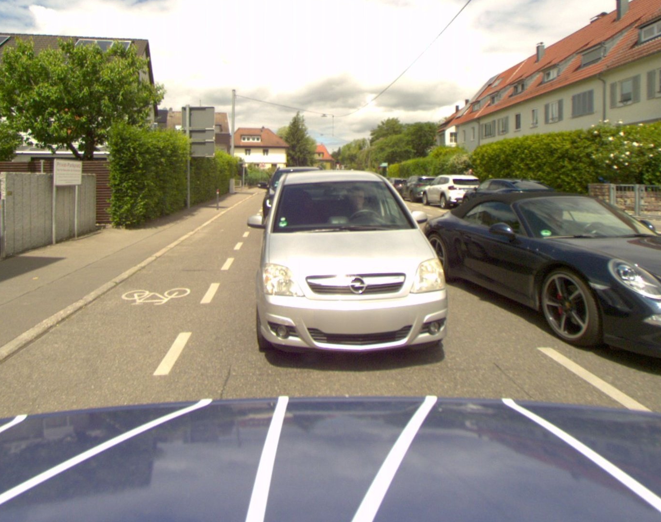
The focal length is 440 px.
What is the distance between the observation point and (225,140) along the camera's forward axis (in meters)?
53.5

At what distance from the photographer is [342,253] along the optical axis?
157 inches

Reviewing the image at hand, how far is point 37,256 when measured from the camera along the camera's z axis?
8527 mm

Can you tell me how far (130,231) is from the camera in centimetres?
1213

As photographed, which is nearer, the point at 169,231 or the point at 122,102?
the point at 122,102

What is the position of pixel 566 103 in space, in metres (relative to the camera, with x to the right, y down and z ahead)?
(16.52, -11.28, 31.48)

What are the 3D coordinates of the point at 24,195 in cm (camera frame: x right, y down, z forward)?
(-624, -129, 817)

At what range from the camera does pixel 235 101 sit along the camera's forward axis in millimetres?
36129

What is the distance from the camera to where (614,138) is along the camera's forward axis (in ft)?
56.0

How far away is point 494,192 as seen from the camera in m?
16.8

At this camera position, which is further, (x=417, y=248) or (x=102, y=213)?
(x=102, y=213)

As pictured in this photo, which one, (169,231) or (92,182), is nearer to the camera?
(92,182)

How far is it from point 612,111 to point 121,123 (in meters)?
27.9

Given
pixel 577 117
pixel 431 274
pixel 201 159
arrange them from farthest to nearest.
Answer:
1. pixel 577 117
2. pixel 201 159
3. pixel 431 274

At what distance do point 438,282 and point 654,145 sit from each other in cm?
1745

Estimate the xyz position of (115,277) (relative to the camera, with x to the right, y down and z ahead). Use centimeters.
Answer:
(-365, 28, 717)

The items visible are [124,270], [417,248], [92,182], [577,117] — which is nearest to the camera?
[417,248]

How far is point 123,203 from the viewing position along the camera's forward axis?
1173 cm

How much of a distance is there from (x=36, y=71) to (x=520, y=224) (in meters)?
13.2

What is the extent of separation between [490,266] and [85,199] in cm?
990

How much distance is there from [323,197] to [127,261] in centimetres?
552

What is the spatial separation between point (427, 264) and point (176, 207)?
14.4m

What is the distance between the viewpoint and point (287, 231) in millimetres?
5422
